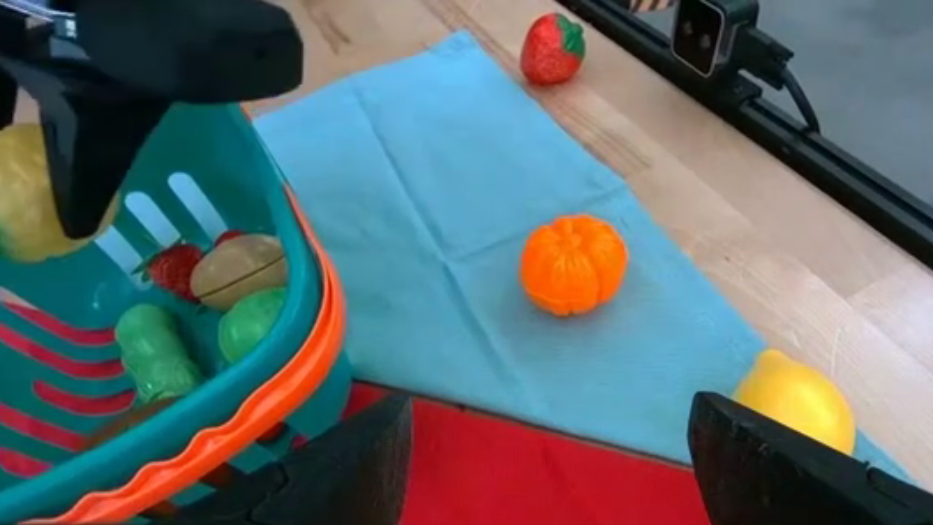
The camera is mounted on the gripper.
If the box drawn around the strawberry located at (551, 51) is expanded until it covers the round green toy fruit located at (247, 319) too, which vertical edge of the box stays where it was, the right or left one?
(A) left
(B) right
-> B
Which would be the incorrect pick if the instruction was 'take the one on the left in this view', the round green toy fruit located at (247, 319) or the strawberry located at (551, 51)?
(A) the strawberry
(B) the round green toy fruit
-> A
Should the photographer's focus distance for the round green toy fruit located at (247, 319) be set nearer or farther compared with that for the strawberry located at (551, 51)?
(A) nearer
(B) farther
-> A
